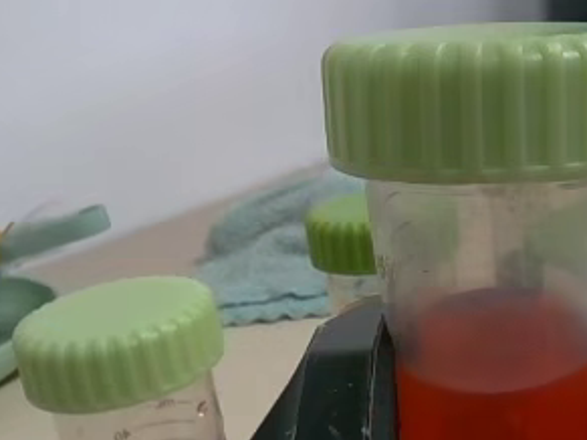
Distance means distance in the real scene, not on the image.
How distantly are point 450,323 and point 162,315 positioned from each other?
0.075 meters

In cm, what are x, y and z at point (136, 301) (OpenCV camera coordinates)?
(-2.8, 1.5, 15.0)

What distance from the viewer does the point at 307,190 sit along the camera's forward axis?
55.8 centimetres

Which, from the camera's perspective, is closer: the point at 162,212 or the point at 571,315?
the point at 571,315

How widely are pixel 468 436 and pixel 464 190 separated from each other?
2.6 cm

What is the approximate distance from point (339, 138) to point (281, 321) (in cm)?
38.3

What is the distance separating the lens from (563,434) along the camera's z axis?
0.252 feet

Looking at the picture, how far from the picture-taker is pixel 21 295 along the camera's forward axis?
48.1 cm

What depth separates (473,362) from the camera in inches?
3.01

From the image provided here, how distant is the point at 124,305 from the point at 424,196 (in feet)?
0.290

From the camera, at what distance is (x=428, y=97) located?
68 mm

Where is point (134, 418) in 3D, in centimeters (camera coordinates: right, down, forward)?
(-2.6, 3.3, 13.7)

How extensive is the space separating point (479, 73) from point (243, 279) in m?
0.438

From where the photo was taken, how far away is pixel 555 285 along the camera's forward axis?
7.3 centimetres

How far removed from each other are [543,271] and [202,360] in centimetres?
8.2

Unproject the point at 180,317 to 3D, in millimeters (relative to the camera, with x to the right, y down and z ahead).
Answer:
(-19, 17, 141)

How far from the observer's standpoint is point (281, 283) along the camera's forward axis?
1.582 ft

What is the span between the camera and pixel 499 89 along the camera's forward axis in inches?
2.59

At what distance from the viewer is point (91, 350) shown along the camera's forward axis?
135 millimetres
